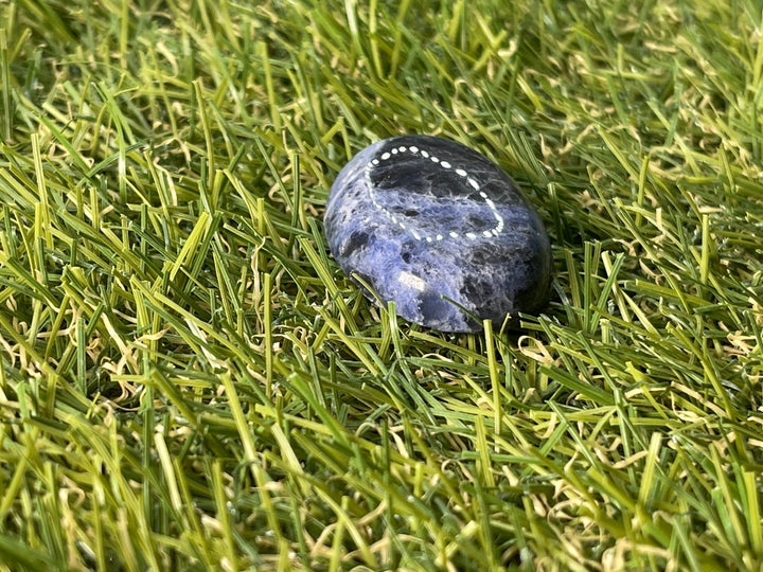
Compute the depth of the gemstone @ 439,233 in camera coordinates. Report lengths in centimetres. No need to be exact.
17 centimetres
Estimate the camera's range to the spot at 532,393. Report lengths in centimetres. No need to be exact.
17 centimetres
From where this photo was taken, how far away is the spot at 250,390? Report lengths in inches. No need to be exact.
7 inches
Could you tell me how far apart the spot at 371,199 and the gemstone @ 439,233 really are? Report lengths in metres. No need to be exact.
0.01 metres
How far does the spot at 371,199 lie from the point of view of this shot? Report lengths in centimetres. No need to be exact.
18 centimetres
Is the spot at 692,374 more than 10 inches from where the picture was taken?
no
